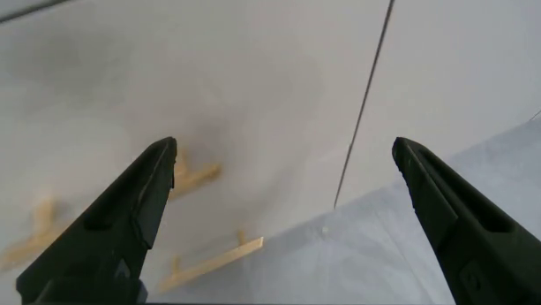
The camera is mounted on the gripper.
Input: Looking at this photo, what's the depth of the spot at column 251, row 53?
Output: The spot at column 251, row 53 sits about 0.148 metres away.
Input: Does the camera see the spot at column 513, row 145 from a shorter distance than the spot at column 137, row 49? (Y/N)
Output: N
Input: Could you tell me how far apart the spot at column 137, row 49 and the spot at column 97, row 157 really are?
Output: About 0.073 metres, straight-line.
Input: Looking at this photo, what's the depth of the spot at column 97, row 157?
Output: Looks like 0.161 metres.
